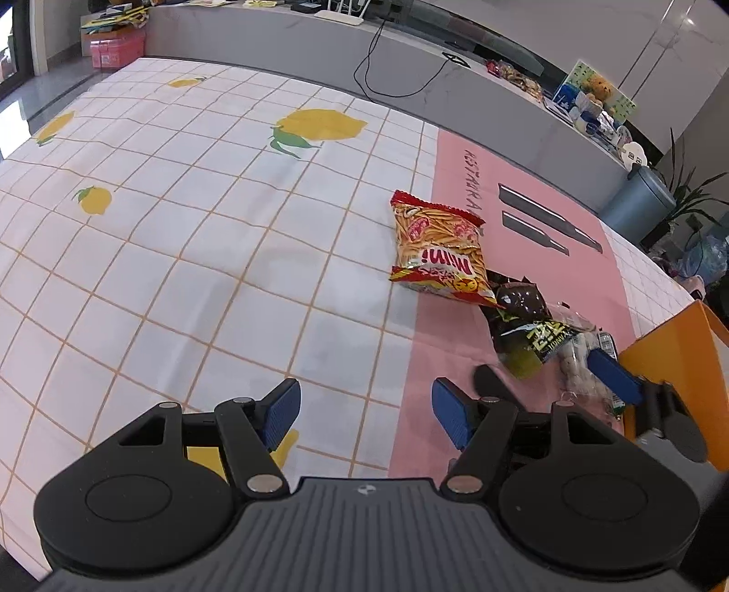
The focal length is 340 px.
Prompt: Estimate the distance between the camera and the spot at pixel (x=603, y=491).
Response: ~0.046 m

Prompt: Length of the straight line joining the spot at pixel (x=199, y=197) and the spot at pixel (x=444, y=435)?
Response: ~0.245 m

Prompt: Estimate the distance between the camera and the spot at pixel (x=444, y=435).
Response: ~0.193 m

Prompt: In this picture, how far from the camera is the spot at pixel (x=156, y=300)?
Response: ~0.184 m

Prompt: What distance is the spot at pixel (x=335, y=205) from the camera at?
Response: ~0.268 m

